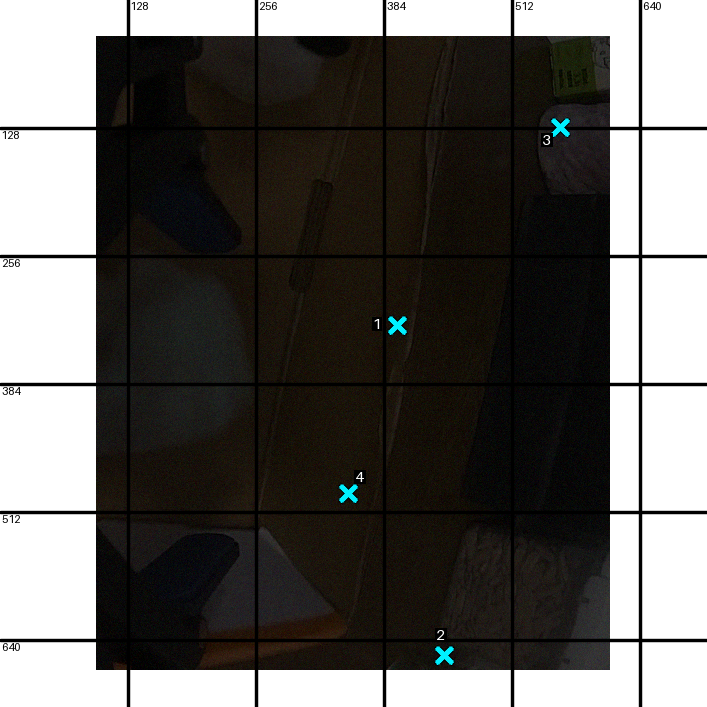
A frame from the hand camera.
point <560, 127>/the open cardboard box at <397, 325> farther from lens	Point <560, 127>
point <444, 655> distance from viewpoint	0.363 metres
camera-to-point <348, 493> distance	0.204 metres
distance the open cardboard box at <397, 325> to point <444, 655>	0.305 metres
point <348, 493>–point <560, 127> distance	0.385 metres
